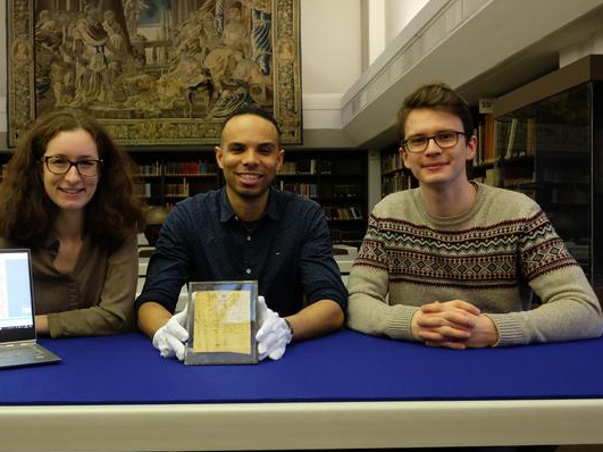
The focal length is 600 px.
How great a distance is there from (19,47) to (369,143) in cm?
587

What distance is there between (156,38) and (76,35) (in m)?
1.28

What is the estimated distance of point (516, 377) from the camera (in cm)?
111

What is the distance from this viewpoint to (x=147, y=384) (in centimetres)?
105

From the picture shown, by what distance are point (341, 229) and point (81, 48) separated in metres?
5.36

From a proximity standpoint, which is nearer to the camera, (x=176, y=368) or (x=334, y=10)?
(x=176, y=368)

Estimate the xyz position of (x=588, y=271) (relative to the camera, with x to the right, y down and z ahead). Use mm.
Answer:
(1682, 270, 3681)

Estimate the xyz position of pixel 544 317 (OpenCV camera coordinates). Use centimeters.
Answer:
(54, 20, 138)

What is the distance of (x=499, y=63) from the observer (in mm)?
4959

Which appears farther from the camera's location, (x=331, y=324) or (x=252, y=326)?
(x=331, y=324)

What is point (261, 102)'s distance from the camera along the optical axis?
384 inches

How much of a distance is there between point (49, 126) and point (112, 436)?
961 mm

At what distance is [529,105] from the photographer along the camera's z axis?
4.39m

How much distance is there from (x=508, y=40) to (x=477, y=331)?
3.88 meters

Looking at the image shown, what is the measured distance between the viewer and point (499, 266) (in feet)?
5.31

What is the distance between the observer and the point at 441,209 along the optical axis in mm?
1668

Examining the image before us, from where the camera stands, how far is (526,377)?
1.11 meters

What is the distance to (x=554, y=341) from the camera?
1.39m

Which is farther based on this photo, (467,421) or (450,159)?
(450,159)

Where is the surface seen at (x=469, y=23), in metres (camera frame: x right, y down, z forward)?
(1.34, -1.63, 4.91)

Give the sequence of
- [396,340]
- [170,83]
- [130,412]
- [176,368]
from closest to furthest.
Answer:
1. [130,412]
2. [176,368]
3. [396,340]
4. [170,83]

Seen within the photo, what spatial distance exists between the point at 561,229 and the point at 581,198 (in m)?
0.26

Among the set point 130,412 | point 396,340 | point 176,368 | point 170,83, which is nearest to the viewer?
point 130,412
